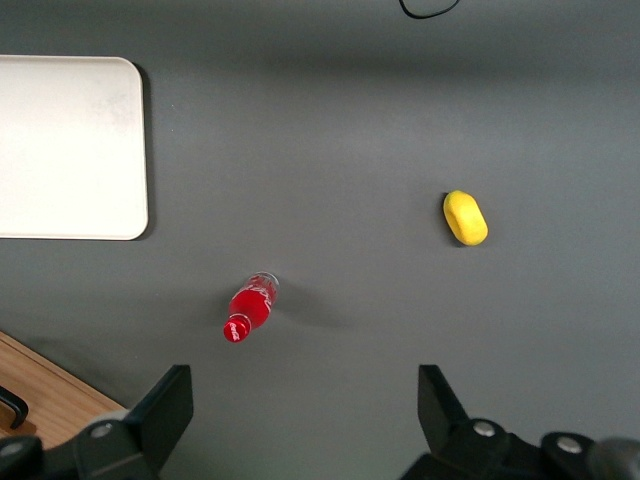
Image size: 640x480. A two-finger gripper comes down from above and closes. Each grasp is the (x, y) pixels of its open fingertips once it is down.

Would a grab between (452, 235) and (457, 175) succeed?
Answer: No

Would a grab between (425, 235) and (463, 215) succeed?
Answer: No

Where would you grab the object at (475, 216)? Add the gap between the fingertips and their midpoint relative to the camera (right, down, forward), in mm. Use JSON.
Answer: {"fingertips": [[437, 226], [486, 210]], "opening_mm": 77, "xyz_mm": [206, -32, 576]}

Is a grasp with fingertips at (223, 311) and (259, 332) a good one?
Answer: Yes

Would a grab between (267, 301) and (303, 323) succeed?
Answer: No

